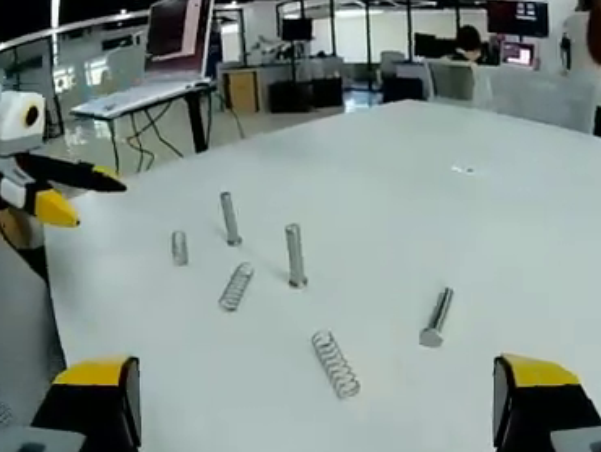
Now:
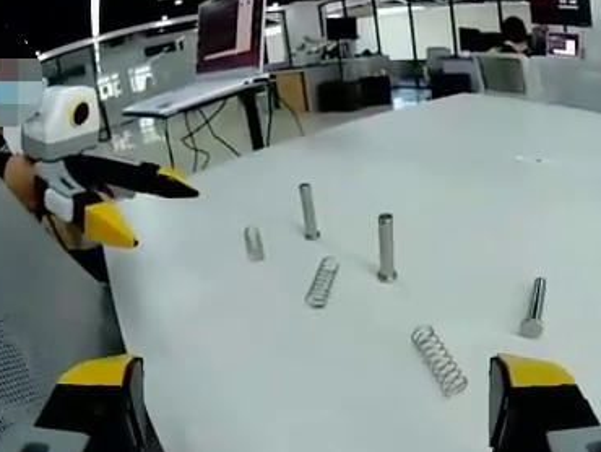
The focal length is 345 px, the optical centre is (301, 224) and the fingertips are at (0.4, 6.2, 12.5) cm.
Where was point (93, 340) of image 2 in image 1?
[37, 337]
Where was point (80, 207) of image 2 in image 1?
[31, 194]
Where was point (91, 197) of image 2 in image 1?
[41, 185]
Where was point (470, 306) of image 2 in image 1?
[374, 313]
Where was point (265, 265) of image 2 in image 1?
[187, 269]
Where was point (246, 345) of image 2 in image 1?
[162, 344]
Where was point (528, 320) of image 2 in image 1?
[428, 330]
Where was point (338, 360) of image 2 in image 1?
[242, 361]
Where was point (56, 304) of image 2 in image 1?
[6, 301]
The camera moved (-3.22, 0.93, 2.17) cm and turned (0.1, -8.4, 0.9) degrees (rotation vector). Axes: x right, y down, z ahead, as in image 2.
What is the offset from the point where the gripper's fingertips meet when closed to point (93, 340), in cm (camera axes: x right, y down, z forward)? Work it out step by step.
Same point in image 1: (37, 337)
Lens distortion: too large to triangulate
Depth by eye ≈ 27.1 cm
Right of the camera ≈ -19.9 cm
Down from the camera ≈ 11.1 cm
From the fingertips = (right, down, depth) − fingertips = (-19.9, 11.1, 27.1) − (0.4, 6.2, 12.5) = (-20.3, 4.9, 14.6) cm
If I closed now, would that point be between the fingertips? no
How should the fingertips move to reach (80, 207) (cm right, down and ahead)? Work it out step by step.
Same point in image 1: (31, 194)
Lens distortion: too large to triangulate
Depth by eye ≈ 23.9 cm
Right of the camera ≈ -18.1 cm
Down from the camera ≈ -1.4 cm
From the fingertips = (right, down, depth) − fingertips = (-18.1, -1.4, 23.9) − (0.4, 6.2, 12.5) = (-18.5, -7.6, 11.4) cm
If I closed now, would that point be between the fingertips? no
